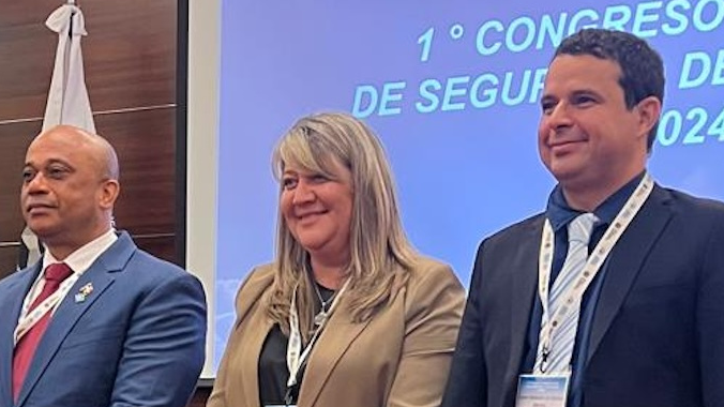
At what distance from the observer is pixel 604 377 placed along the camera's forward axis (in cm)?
200

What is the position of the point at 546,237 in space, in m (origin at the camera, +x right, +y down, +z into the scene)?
(0.26, 0.05, 2.19)

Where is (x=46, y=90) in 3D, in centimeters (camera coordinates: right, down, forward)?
(-141, -51, 683)

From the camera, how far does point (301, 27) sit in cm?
606

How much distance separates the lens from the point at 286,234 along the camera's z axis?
2.53m

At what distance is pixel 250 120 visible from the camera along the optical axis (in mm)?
6116

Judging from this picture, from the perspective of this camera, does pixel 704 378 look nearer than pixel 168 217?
Yes

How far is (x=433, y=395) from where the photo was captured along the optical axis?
2.37 meters

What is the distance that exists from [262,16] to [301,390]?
3900 millimetres

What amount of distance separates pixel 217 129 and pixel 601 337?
4.31 metres

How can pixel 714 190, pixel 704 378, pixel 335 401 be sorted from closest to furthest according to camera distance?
1. pixel 704 378
2. pixel 335 401
3. pixel 714 190

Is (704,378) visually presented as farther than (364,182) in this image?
No

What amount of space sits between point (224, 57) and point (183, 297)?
3.62m

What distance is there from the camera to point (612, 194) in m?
2.13

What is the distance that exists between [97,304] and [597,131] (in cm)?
98

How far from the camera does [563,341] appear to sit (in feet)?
6.83

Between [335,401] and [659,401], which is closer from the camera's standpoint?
[659,401]

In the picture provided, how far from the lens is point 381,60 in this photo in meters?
5.88

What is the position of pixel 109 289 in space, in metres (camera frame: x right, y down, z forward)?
(-0.44, 0.15, 2.65)

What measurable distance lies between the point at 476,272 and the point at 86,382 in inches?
28.4

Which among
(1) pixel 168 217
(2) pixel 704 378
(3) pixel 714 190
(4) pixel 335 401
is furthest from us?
(1) pixel 168 217

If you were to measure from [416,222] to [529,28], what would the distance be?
2.64ft

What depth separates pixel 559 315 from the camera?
82.7 inches
